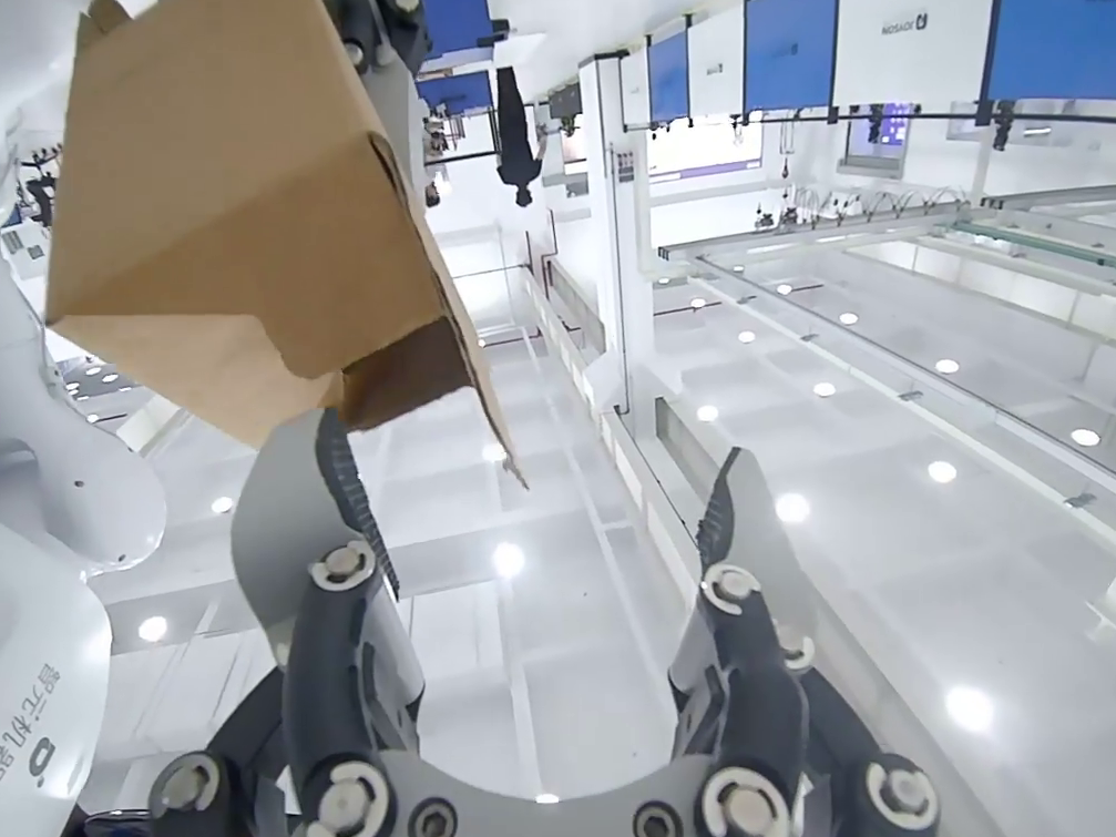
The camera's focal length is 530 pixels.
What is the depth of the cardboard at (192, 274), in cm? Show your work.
Real size ~ 7.8 cm
Edge pixels: (58, 332), (407, 182)
Size in pixels = sqrt((407 - 58)**2 + (332 - 182)**2) = 380 px
Depth = focal length * real size / size in pixels = 530 * 7.8 / 380 = 10.9 cm
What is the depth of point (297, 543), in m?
0.09
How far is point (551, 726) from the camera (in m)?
4.51
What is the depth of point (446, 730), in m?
4.61
